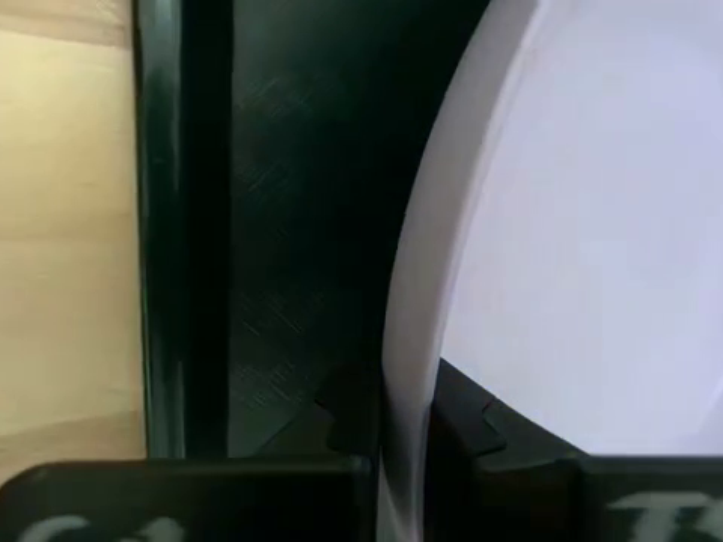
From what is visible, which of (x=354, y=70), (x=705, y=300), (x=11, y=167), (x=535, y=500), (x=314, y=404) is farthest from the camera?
(x=705, y=300)

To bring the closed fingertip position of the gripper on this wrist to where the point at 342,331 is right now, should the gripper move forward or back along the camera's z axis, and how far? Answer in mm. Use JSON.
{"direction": "forward", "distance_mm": 35}

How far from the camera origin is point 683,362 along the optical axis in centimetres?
18.4

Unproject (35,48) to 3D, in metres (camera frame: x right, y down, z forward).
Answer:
(-0.068, -0.047, 0.099)

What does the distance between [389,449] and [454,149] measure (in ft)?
0.170

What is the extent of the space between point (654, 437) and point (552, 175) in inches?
4.92

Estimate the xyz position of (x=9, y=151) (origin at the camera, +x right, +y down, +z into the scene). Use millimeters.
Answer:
(-76, -26, 102)

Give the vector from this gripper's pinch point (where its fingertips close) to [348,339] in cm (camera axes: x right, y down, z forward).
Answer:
(-1.0, 0.0, 3.7)

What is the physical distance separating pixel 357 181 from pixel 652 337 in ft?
0.387

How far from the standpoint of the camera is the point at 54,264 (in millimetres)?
111

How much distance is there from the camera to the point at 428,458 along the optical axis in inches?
2.98

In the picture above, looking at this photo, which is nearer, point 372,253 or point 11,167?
point 11,167

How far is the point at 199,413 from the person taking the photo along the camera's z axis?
0.128m

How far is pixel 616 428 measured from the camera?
175 mm

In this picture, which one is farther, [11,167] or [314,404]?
[11,167]

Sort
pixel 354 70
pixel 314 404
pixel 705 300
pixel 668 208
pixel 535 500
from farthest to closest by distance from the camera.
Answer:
pixel 705 300, pixel 668 208, pixel 354 70, pixel 314 404, pixel 535 500

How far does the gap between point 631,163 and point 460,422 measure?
0.346 ft

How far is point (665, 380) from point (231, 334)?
157 mm

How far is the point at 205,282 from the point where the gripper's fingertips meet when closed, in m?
0.049

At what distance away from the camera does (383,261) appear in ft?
0.477

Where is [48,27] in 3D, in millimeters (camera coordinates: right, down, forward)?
(-65, -51, 99)

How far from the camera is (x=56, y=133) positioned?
10.4 centimetres

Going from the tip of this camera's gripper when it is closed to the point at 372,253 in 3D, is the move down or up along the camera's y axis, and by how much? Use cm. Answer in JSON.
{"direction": "up", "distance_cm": 2.5}

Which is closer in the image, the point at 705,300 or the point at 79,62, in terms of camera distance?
the point at 79,62

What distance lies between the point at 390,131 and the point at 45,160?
0.085 m

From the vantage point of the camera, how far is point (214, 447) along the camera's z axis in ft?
0.437

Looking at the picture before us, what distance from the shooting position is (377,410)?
0.073 metres
